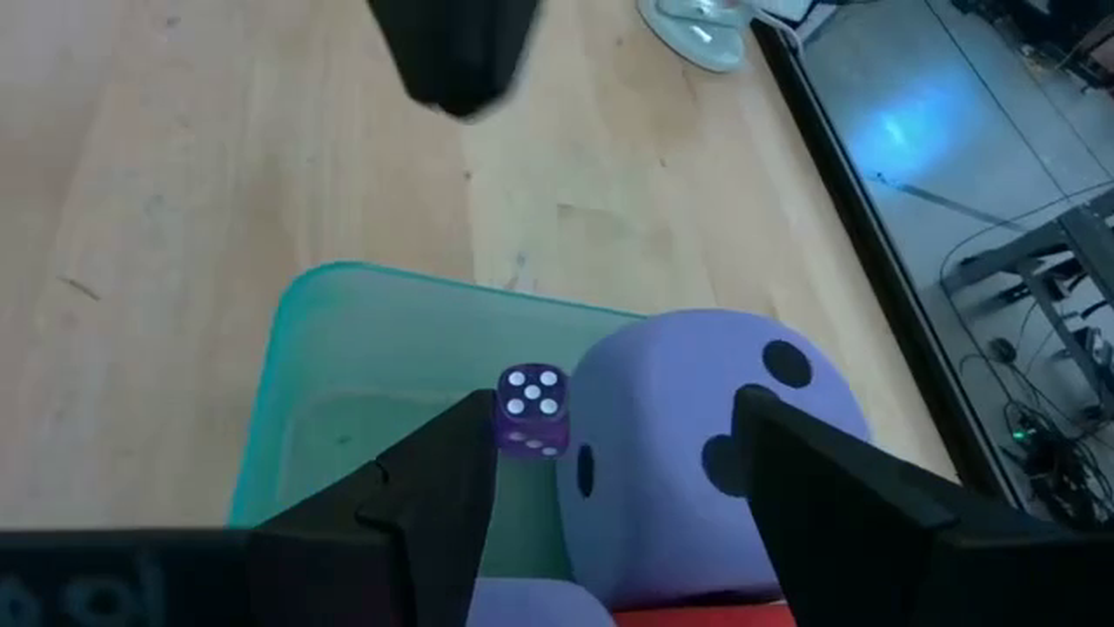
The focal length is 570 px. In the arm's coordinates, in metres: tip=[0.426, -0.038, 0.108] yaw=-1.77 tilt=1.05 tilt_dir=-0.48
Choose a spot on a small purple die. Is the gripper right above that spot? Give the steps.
Small purple die: pixel (531, 391)
Where the gripper would land: (455, 532)
Error right in the image ≈ -0.018 m, ignoring height (the point only appears right of the landing spot because of the viewpoint)
Error up in the image ≈ -0.002 m
Image right, in the arm's axes = (cos(yaw), sin(yaw)) = (cos(-1.77), sin(-1.77)) = (-0.198, -0.980)
Image up, in the arm's axes = (-sin(yaw), cos(yaw)) = (0.980, -0.198)
Move = error right × image right + error up × image up = -0.018 × (-0.198, -0.980) + (-0.002) × (0.980, -0.198) = (0.002, 0.018) m
New position = tip + move = (0.426, -0.038) + (0.002, 0.018) = (0.428, -0.020) m
Distance to move = √(0.002² + 0.018²) = 0.018 m
Lined up (within 0.02 m)? 0.018 < 0.02, so yes
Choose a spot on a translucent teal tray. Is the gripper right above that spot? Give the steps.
Translucent teal tray: pixel (392, 338)
Where the gripper would land: (455, 532)
Error right in the image ≈ -0.033 m
Error up in the image ≈ 0.062 m
Image right, in the arm's axes = (cos(yaw), sin(yaw)) = (cos(-1.77), sin(-1.77)) = (-0.198, -0.980)
Image up, in the arm's axes = (-sin(yaw), cos(yaw)) = (0.980, -0.198)
Move = error right × image right + error up × image up = -0.033 × (-0.198, -0.980) + 0.062 × (0.980, -0.198) = (0.067, 0.020) m
New position = tip + move = (0.426, -0.038) + (0.067, 0.020) = (0.493, -0.018) m
Distance to move = √(0.067² + 0.020²) = 0.070 m
Lined up (within 0.02 m)? 0.070 ≥ 0.02, so no
